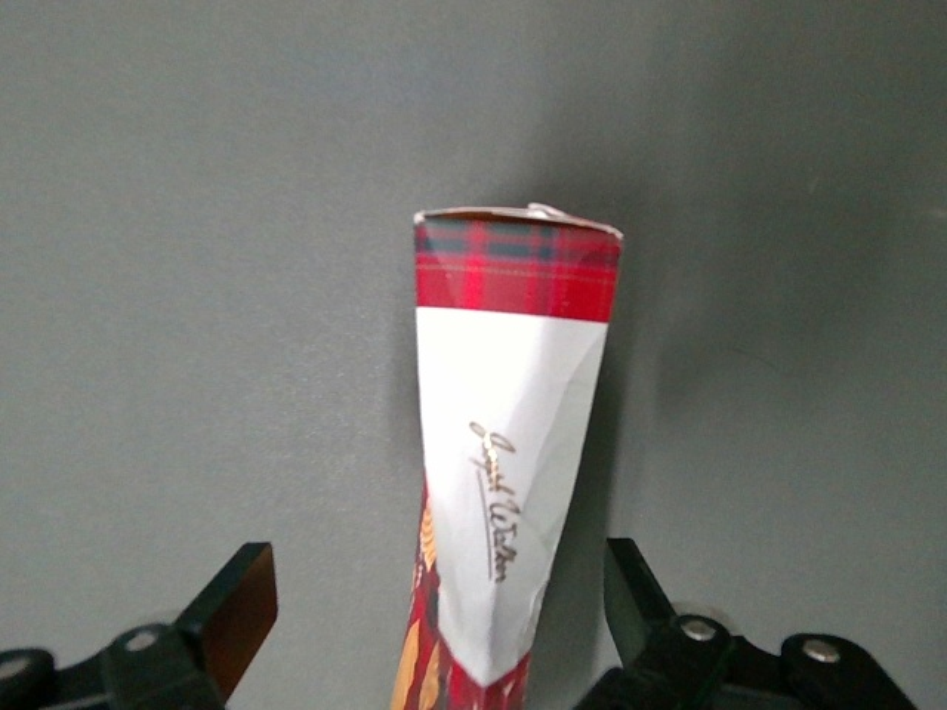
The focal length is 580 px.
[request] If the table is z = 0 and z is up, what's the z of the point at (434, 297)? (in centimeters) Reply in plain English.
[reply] Its height is 10.5 cm.
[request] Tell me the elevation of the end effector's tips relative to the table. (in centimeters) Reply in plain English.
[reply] I'd estimate 6.3 cm.
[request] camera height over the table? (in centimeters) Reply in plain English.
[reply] It's 21.4 cm up.
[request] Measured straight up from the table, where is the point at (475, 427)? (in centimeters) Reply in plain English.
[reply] It's 11.1 cm up.
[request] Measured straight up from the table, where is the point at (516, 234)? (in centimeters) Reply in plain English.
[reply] Its height is 10.9 cm.
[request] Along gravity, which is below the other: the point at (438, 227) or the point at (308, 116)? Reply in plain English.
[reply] It's the point at (308, 116).
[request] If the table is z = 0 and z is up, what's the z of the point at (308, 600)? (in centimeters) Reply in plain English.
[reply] Its height is 0.0 cm.
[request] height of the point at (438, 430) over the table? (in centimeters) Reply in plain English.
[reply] Its height is 10.6 cm.
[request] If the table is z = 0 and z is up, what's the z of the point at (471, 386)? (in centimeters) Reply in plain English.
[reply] It's 11.0 cm up.
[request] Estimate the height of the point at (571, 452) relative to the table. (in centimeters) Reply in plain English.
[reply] It's 10.6 cm up.
